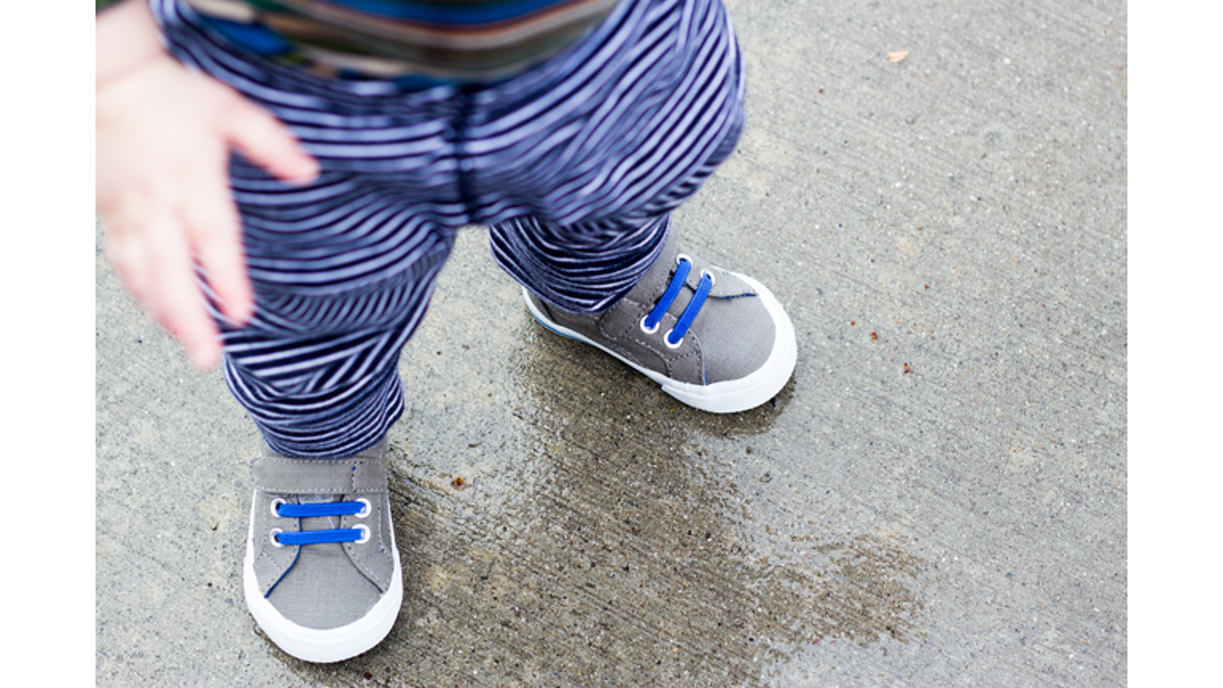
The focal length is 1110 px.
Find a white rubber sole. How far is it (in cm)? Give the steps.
Position in the image: (726, 389)
Opposite edges: (535, 319), (793, 370)
Size in pixels = sqrt((793 - 535)^2 + (370 - 319)^2) = 263 px
True size ≈ 12.1 cm
Depth = focal length * true size / size in pixels = 1110 * 12.1 / 263 = 51.1 cm
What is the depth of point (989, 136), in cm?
56.5
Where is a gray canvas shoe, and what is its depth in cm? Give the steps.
Position in the image: (691, 333)
Opposite edges: (523, 292), (793, 355)
Size in pixels = sqrt((793 - 523)^2 + (355 - 292)^2) = 277 px
True size ≈ 12.7 cm
Depth = focal length * true size / size in pixels = 1110 * 12.7 / 277 = 50.9 cm
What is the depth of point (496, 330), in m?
0.530
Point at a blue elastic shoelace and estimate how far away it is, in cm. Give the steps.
Position in the image: (671, 298)
Opposite edges: (668, 343), (691, 263)
Size in pixels = sqrt((691 - 668)^2 + (343 - 263)^2) = 83 px
True size ≈ 3.7 cm
Depth = focal length * true size / size in pixels = 1110 * 3.7 / 83 = 49.5 cm
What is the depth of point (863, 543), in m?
0.506
